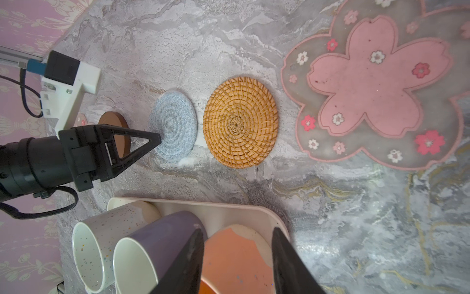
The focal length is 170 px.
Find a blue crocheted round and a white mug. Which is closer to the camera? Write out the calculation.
Blue crocheted round: at (175, 124), depth ≈ 26.6 cm
White mug: at (101, 242), depth ≈ 20.5 cm
Compare the depths: 20.5 < 26.6
Closer: white mug
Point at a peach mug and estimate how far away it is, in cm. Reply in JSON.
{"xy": [236, 257], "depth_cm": 15.0}
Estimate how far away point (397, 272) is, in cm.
14.7
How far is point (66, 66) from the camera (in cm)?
19.0
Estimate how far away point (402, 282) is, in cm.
14.6
